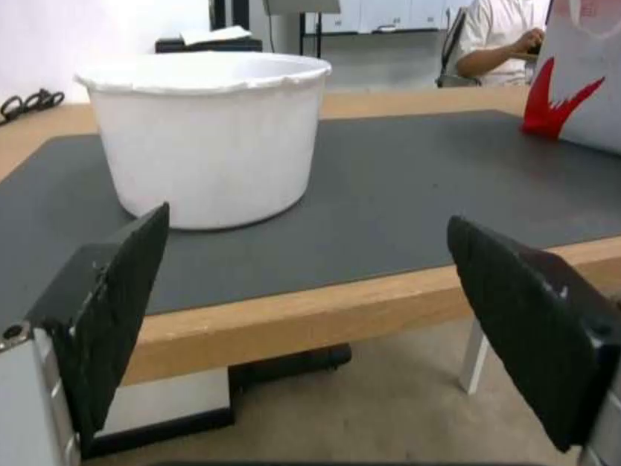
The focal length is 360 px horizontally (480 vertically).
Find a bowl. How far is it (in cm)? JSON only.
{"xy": [205, 144], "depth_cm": 27.5}
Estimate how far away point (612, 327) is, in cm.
7.5
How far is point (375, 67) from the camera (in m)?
3.175
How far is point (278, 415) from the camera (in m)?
1.143
